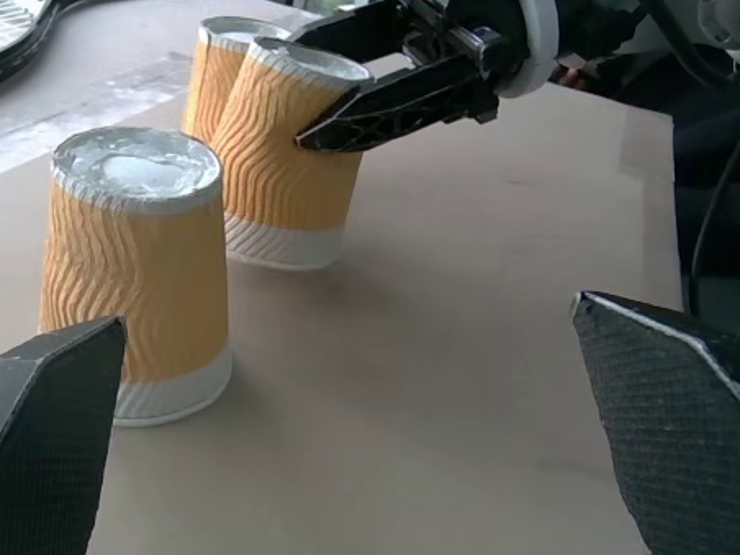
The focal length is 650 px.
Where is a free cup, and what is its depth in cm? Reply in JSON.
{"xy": [135, 277], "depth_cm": 19.8}
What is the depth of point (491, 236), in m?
0.37
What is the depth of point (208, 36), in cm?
31.8
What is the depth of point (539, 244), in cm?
37.5
